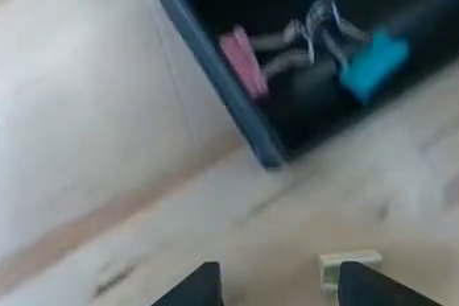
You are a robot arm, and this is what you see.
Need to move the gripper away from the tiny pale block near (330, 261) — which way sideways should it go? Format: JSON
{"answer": "left"}

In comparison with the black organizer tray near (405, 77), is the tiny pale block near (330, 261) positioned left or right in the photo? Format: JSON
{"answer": "left"}

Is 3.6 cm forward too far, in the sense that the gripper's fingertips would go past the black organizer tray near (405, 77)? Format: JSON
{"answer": true}

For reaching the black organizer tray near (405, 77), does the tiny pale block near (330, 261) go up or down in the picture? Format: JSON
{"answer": "up"}

